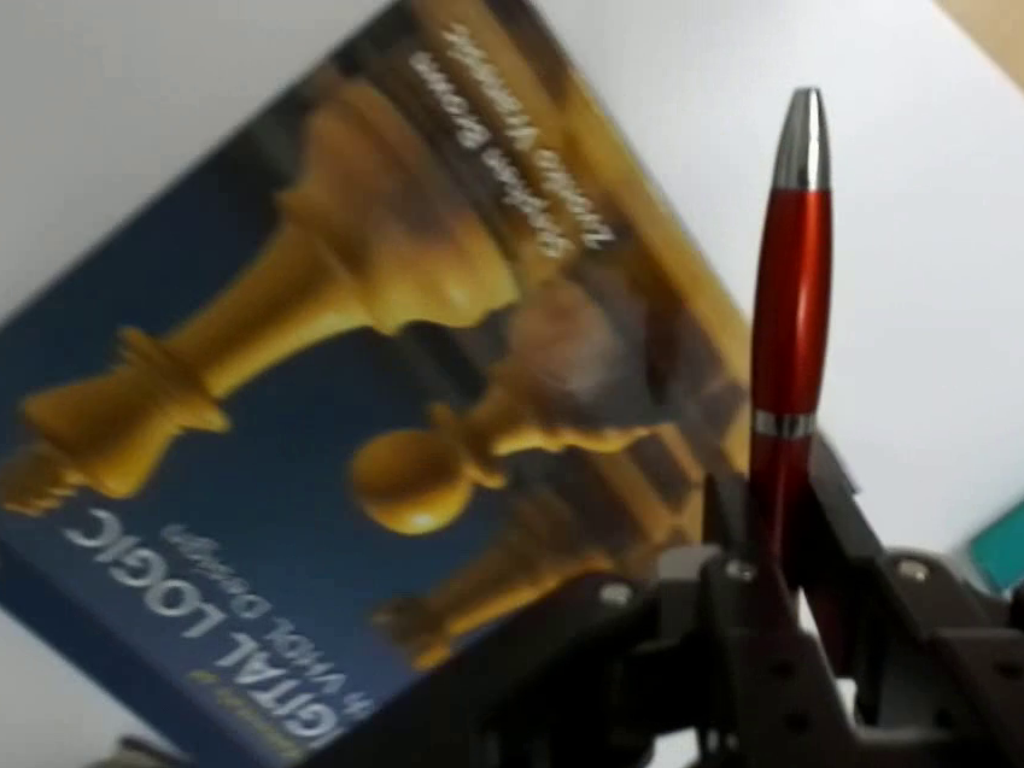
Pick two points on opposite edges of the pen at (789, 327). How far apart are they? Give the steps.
True span ≈ 1.3 cm
Edge pixels: (753, 324), (828, 331)
Span in the image = √((828 - 753)² + (331 - 324)²) = 75 px
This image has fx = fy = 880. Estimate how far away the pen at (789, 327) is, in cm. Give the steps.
Depth = focal length × true span / span in the image = 880 × 1.3 / 75 = 15.3 cm
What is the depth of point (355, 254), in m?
0.229
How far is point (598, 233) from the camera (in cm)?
23.3
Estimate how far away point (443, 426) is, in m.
0.250
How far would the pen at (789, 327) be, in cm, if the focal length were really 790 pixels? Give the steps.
Depth = focal length × true span / span in the image = 790 × 1.3 / 75 = 13.7 cm
